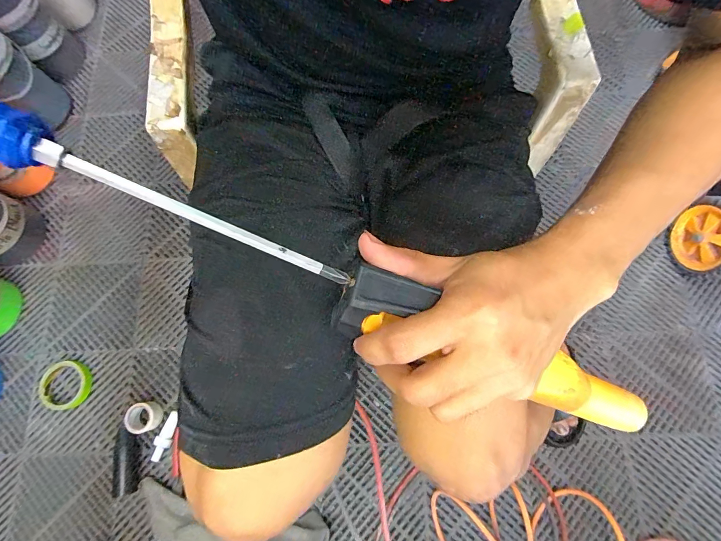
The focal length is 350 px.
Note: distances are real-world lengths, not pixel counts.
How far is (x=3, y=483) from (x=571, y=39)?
117.2 cm

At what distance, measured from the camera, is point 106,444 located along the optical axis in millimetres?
690

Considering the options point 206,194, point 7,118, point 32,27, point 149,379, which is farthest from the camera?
point 32,27

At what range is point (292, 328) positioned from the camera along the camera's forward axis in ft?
0.763

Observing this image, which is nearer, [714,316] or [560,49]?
[560,49]

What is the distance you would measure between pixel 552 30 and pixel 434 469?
0.445 metres

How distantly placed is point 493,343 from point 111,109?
1.093m

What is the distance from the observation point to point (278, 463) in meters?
0.201

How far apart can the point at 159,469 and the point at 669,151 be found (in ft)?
2.844

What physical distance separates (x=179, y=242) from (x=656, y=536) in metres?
1.096

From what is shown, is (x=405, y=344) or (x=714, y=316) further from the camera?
(x=714, y=316)

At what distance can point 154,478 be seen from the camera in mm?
669

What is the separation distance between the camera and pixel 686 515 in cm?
64.1

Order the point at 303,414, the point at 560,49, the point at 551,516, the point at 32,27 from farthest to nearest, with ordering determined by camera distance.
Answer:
the point at 32,27 → the point at 551,516 → the point at 560,49 → the point at 303,414

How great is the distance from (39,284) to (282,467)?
35.21 inches

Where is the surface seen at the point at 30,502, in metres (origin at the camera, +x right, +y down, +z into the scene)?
(-0.637, 0.448, 0.664)

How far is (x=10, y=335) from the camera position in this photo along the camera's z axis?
74.5cm

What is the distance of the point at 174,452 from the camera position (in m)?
0.674

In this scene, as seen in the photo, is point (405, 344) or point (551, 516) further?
point (551, 516)

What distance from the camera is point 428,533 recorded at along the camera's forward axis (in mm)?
638

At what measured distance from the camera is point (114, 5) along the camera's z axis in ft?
3.255

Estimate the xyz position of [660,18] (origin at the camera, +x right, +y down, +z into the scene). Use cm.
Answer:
(76.9, -64.4, 92.6)

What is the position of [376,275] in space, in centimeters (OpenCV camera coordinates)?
(0.9, 0.3, 19.6)
